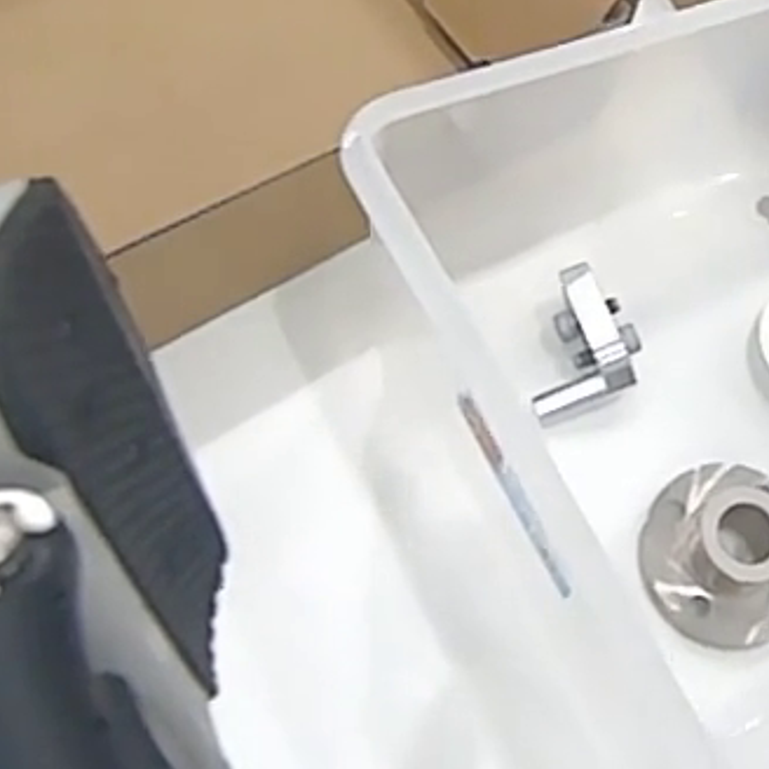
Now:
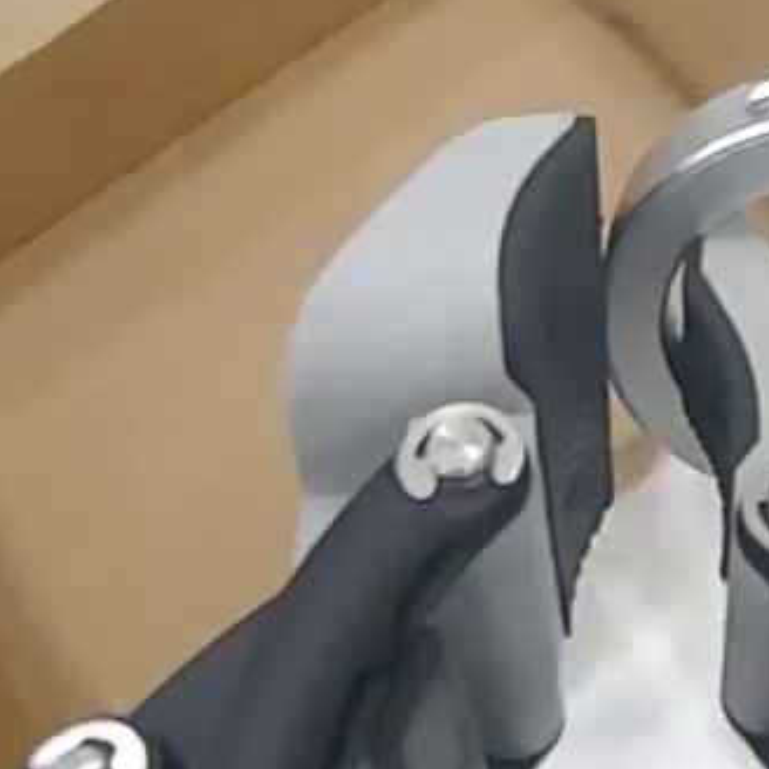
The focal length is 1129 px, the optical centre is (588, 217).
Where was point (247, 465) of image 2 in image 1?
out of view
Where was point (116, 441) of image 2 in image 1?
out of view
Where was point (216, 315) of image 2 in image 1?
out of view
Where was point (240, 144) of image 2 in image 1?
out of view
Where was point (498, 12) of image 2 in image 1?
out of view
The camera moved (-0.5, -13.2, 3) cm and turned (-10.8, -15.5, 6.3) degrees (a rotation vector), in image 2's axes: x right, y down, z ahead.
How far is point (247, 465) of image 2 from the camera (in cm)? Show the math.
Match in image 1: out of view, so can't triangulate
Depth ~ 36.7 cm
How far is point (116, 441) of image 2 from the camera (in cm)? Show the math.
Match in image 1: out of view, so can't triangulate
Depth ~ 37.4 cm
